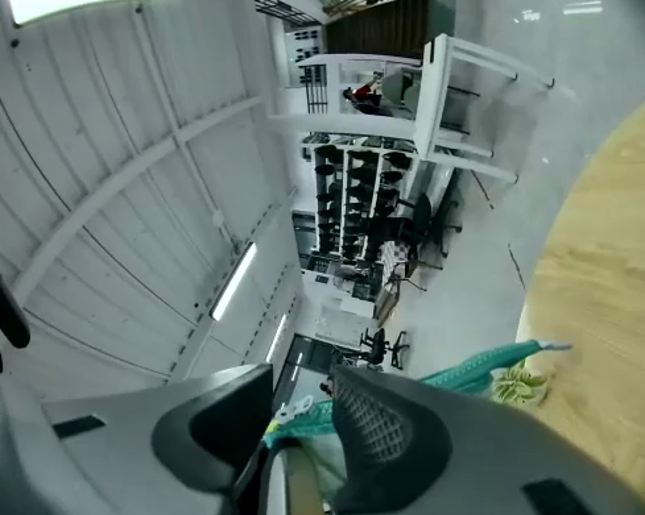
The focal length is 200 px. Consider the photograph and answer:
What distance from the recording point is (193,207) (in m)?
1.885

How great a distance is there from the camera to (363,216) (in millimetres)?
2921

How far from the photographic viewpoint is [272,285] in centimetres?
437.5

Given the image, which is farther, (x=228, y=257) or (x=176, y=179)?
(x=228, y=257)

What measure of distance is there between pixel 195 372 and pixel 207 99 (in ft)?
11.483

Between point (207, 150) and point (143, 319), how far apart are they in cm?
195.1

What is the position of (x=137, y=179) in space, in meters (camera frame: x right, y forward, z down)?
(-1.514, 1.199, -0.683)

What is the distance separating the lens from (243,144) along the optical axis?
2.503 meters

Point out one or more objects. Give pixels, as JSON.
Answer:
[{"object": "teal zipper band", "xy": [468, 365]}]

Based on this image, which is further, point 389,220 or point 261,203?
point 261,203

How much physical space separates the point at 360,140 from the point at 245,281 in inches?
110.01

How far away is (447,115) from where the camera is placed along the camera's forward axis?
2034 mm

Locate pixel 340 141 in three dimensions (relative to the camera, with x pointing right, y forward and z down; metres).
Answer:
(0.256, 2.340, -1.462)

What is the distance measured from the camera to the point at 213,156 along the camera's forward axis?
200.6 cm

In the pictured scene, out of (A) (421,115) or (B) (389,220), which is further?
(B) (389,220)

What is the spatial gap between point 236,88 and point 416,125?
2.252 m

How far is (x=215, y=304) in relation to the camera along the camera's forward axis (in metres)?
2.018

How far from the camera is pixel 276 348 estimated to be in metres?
4.105
